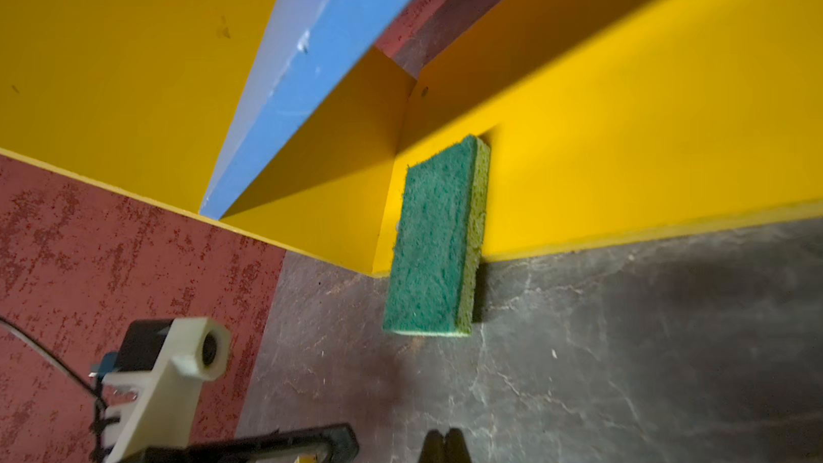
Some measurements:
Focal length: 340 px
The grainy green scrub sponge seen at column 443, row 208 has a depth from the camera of 21.7 centimeters.
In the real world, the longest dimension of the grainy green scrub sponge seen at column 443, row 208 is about 11.4 centimeters.
